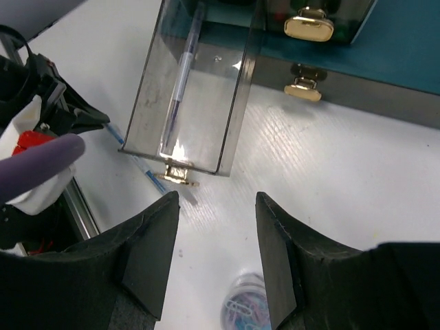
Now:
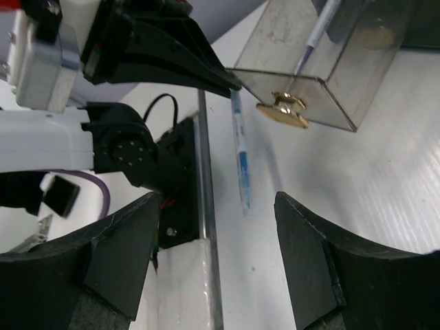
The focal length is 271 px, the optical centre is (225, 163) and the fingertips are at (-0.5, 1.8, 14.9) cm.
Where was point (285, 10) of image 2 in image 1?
[154, 78]
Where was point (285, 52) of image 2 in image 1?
[158, 109]
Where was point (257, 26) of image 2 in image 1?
[136, 102]
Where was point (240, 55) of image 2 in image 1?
[127, 130]
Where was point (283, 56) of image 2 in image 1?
[157, 113]
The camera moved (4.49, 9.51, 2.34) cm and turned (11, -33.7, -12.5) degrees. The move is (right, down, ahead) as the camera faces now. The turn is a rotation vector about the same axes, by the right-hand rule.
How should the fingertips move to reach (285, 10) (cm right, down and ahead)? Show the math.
Match in image 1: (154, 78)
Lens distortion: small
Corrected for the turn = (154, 78) rotated by (-11, 33.7, 12.5) degrees = (332, 136)
Shift in y = 136 - 10 = 126 px
Pixels from centre = 136 - 163 = -27 px
Depth = (focal length * move down - pixels from centre * move ahead) / shift = (271 * 9.51 - (-27) * 2.34) / 126 = (2577.21 - (-63.18)) / 126 = 2640.39 / 126 = 21.0 cm
Right of the camera ~ 4.7 cm
Down from the camera ~ -12.0 cm
From the fingertips = (right, down, depth) - fingertips = (4.7, -12.0, 21.0) - (-0.5, 1.8, 14.9) = (5.2, -13.8, 6.1) cm
Between the fingers? no
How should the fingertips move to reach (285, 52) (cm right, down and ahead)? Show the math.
Match in image 1: (158, 109)
Lens distortion: small
Corrected for the turn = (158, 109) rotated by (-11, 33.7, 12.5) degrees = (330, 166)
Shift in y = 166 - 52 = 114 px
Pixels from centre = 166 - 163 = 3 px
Depth = (focal length * move down - pixels from centre * move ahead) / shift = (271 * 9.51 - 3 * 2.34) / 114 = (2577.21 - 7.02) / 114 = 2570.19 / 114 = 22.5 cm
Right of the camera = (x - centre x) * depth / focal length = (285 - 225) * 22.5 / 271 = 5.0 cm
Down from the camera = (y - centre y) * depth / focal length = (52 - 163) * 22.5 / 271 = -9.2 cm
From the fingertips = (right, down, depth) - fingertips = (5.0, -9.2, 22.5) - (-0.5, 1.8, 14.9) = (5.5, -11.0, 7.6) cm
Between the fingers? no
